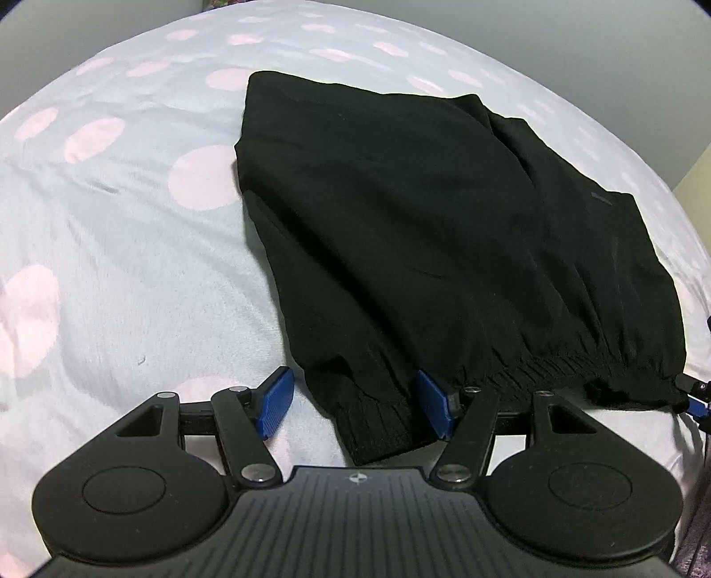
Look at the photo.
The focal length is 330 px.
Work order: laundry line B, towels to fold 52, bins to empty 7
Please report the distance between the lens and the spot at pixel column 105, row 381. 125 millimeters
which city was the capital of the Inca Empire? Cusco was the capital of the Inca Empire.
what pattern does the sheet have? It has pale pink round spots on a light background.
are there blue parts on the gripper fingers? Yes, there are.
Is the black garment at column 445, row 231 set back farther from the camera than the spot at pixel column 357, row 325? yes
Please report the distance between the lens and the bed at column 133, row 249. 165 millimeters
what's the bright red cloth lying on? The cloth is actually black, and it's lying on a pale sheet with pink spots.
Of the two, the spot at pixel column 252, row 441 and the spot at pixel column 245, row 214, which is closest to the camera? the spot at pixel column 252, row 441
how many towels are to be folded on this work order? 52 towels
